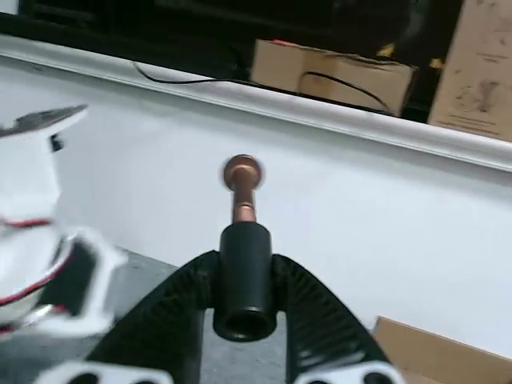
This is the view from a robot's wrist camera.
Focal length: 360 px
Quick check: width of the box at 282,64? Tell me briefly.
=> The width across the box at 282,64 works out to 0.054 m.
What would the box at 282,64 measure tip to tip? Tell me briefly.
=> A ruler laid along the box at 282,64 would read about 0.189 m.
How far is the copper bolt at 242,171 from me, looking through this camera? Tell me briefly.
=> The copper bolt at 242,171 is at a depth of 0.145 m.
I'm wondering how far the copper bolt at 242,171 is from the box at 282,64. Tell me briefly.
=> The straight-line distance between the box at 282,64 and the copper bolt at 242,171 is 0.332 m.
